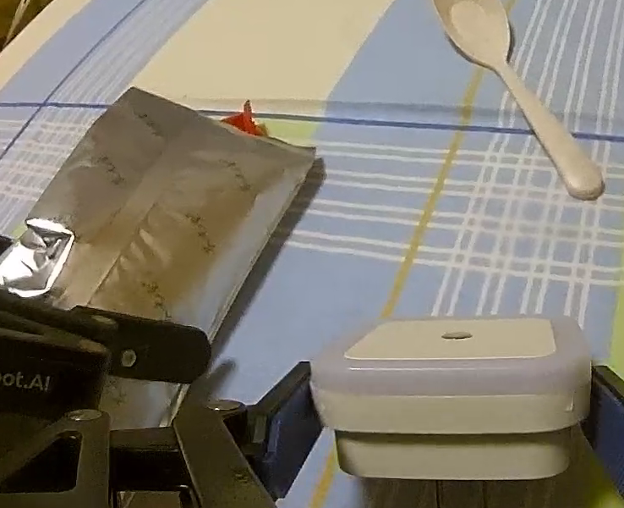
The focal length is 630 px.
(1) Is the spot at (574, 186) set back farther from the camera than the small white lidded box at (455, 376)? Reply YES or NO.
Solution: YES
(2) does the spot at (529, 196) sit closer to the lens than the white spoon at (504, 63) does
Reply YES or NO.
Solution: YES
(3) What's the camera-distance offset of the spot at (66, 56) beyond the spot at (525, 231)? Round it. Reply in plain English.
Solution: Estimated 22 cm.
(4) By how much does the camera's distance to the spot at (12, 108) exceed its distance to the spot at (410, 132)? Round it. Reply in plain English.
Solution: 14 cm farther.
